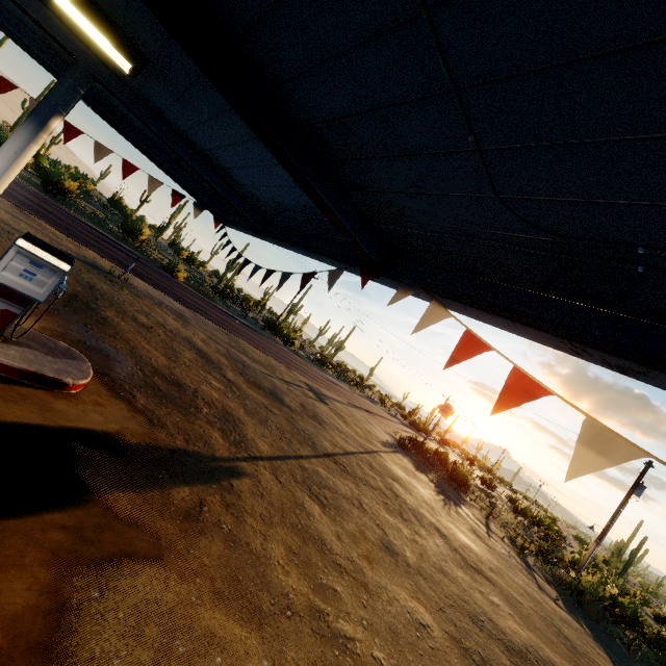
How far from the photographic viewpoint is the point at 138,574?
11.3 ft

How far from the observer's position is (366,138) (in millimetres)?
2273

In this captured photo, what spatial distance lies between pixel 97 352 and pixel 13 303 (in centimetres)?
256

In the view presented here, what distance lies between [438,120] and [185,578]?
16.2 feet

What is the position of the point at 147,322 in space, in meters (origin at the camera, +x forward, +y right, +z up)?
(10.62, -5.92, 0.35)

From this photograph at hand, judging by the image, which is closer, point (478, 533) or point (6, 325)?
point (6, 325)

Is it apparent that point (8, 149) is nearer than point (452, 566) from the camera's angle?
Yes

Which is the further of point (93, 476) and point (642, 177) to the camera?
point (93, 476)

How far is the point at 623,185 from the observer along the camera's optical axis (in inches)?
55.9

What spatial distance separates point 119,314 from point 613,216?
10970 millimetres

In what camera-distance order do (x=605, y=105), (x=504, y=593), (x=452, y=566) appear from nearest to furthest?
1. (x=605, y=105)
2. (x=452, y=566)
3. (x=504, y=593)

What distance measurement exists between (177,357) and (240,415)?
2.72m

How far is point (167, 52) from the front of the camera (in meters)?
3.07

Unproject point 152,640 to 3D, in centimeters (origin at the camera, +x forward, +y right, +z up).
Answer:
(302, -164, -279)

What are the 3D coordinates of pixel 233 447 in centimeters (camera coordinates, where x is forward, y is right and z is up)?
(735, -219, -254)

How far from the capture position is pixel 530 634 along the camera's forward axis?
8852 millimetres

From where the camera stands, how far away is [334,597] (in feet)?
16.9

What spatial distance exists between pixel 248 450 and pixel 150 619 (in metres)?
4.57

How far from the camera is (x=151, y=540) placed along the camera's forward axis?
154 inches

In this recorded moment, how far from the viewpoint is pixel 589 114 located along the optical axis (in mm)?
1272

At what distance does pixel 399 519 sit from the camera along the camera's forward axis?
1016 centimetres

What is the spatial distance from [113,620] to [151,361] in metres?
6.36

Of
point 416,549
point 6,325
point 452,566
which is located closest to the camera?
point 6,325
